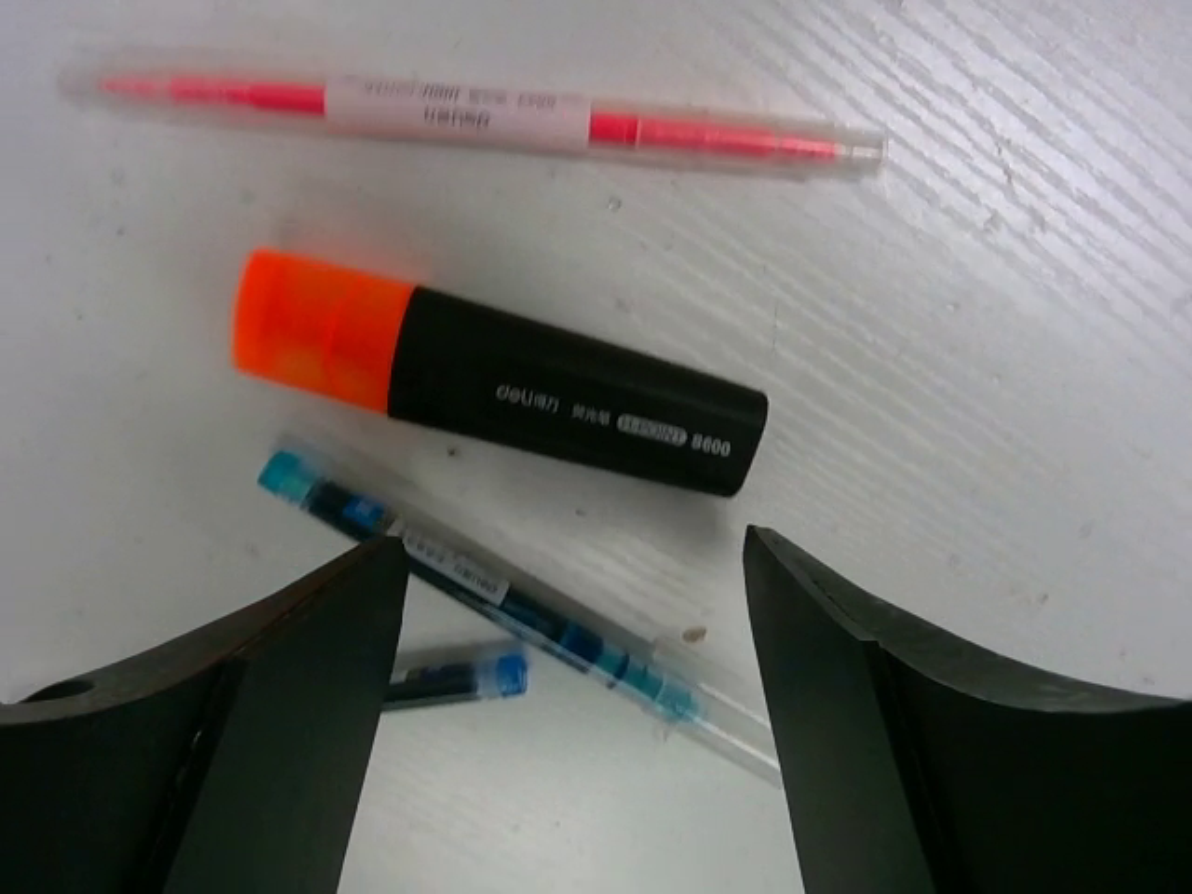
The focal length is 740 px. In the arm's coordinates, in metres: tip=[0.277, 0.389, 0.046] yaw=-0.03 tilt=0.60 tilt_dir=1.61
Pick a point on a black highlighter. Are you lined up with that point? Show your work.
Black highlighter: pixel (500, 379)
Going straight down, the gripper lands at: (580, 518)
Gap right in the picture ~ -0.013 m
Gap up in the picture ~ 0.035 m
Picture right, in the arm's axes = (cos(yaw), sin(yaw)) = (cos(-0.03), sin(-0.03)) = (1.000, -0.030)
Picture up, in the arm's axes = (-sin(yaw), cos(yaw)) = (0.030, 1.000)
Move = gap right * picture right + gap up * picture up = -0.013 * (1.000, -0.030) + 0.035 * (0.030, 1.000) = (-0.012, 0.035) m
New position = tip + move = (0.277, 0.389) + (-0.012, 0.035) = (0.265, 0.424) m
Distance to move = sqrt((-0.012)**2 + 0.035**2) = 0.037 m
Lined up (within 0.02 m)? 0.037 >= 0.02, so no
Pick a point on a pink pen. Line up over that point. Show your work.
Pink pen: pixel (466, 116)
Going straight down, the gripper lands at: (580, 518)
Gap right in the picture ~ -0.019 m
Gap up in the picture ~ 0.082 m
Picture right, in the arm's axes = (cos(yaw), sin(yaw)) = (cos(-0.03), sin(-0.03)) = (1.000, -0.030)
Picture up, in the arm's axes = (-sin(yaw), cos(yaw)) = (0.030, 1.000)
Move = gap right * picture right + gap up * picture up = -0.019 * (1.000, -0.030) + 0.082 * (0.030, 1.000) = (-0.017, 0.083) m
New position = tip + move = (0.277, 0.389) + (-0.017, 0.083) = (0.260, 0.472) m
Distance to move = sqrt((-0.017)**2 + 0.083**2) = 0.085 m
Already lined up (within 0.02 m)? 0.085 >= 0.02, so no
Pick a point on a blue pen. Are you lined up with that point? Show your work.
Blue pen: pixel (531, 611)
Going straight down, the gripper lands at: (580, 518)
Gap right in the picture ~ -0.011 m
Gap up in the picture ~ -0.020 m
Picture right, in the arm's axes = (cos(yaw), sin(yaw)) = (cos(-0.03), sin(-0.03)) = (1.000, -0.030)
Picture up, in the arm's axes = (-sin(yaw), cos(yaw)) = (0.030, 1.000)
Move = gap right * picture right + gap up * picture up = -0.011 * (1.000, -0.030) + (-0.020) * (0.030, 1.000) = (-0.012, -0.020) m
New position = tip + move = (0.277, 0.389) + (-0.012, -0.020) = (0.265, 0.369) m
Distance to move = sqrt((-0.012)**2 + (-0.020)**2) = 0.023 m
Lined up (within 0.02 m)? 0.023 >= 0.02, so no
